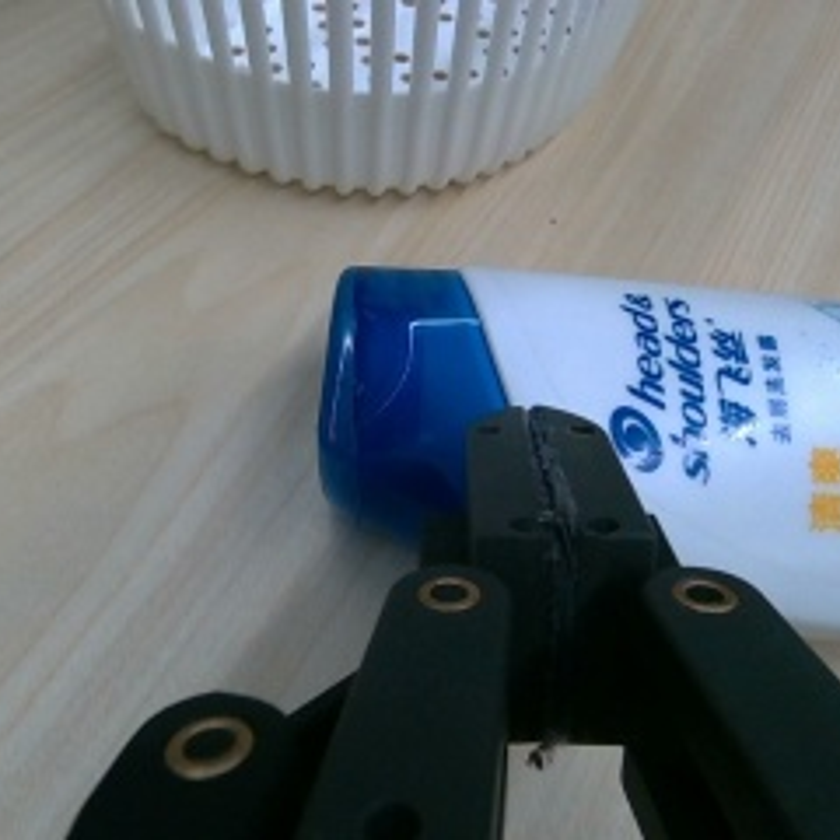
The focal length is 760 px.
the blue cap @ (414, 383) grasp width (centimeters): 2.4
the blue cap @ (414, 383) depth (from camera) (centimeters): 9.9
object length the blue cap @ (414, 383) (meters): 0.038
